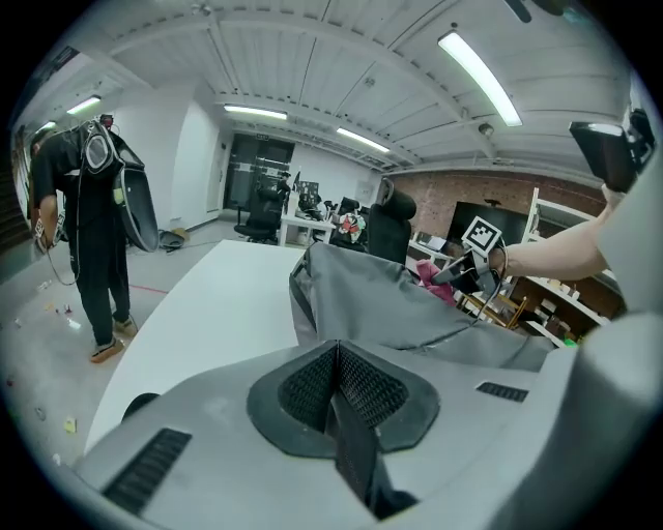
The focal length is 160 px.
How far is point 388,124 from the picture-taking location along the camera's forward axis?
2.390m

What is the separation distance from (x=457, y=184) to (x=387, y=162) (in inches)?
87.69

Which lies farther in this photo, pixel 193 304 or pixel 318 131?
pixel 318 131

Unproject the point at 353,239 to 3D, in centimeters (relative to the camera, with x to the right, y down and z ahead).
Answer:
(30.4, -43.0, 258.6)

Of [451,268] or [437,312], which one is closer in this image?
[437,312]

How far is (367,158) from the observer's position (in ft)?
14.086

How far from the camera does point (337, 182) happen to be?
4573 mm

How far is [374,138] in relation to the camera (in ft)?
9.587

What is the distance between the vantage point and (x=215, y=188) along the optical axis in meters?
3.323

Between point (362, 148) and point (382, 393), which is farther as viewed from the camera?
point (362, 148)

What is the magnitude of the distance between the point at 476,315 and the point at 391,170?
4.580 metres

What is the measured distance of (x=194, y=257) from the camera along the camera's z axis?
1.760m

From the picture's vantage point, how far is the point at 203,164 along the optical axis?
92.95 inches

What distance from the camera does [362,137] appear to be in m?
2.633

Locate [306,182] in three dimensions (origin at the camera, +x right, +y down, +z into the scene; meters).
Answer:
(-0.320, -0.903, 1.582)

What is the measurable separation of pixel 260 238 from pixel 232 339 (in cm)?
217.1

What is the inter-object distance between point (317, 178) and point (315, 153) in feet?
2.499
